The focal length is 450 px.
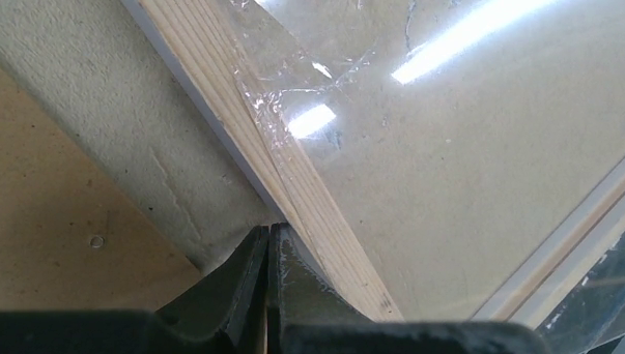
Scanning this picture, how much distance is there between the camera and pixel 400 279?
210 mm

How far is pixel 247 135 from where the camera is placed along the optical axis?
0.13 metres

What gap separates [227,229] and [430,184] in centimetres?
9.4

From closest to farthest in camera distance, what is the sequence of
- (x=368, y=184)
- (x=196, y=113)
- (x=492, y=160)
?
1. (x=196, y=113)
2. (x=368, y=184)
3. (x=492, y=160)

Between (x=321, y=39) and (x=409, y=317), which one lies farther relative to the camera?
(x=409, y=317)

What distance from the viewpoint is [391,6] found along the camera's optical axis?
0.504ft

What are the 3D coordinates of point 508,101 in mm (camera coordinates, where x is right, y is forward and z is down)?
(89, 206, -35)

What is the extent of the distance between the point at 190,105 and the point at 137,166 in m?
0.02

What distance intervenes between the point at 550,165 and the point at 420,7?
0.13 m

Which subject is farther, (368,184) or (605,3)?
(605,3)

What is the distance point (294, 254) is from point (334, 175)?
0.186 ft

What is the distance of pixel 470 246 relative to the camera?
0.756 ft

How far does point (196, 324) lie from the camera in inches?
2.78

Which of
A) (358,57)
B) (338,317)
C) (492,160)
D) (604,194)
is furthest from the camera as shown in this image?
(604,194)

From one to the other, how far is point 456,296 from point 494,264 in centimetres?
3.0

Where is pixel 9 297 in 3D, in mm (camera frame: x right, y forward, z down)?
(-81, 116, 32)

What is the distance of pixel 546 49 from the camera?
0.21 m

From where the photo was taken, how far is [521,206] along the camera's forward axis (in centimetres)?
24.3

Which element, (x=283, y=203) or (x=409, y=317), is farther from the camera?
(x=409, y=317)

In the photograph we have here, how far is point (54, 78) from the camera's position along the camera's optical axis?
0.351 feet

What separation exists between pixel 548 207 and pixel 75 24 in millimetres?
253

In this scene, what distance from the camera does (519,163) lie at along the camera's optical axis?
0.747ft

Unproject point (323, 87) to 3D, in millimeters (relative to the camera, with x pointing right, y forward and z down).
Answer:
(4, 151, -30)
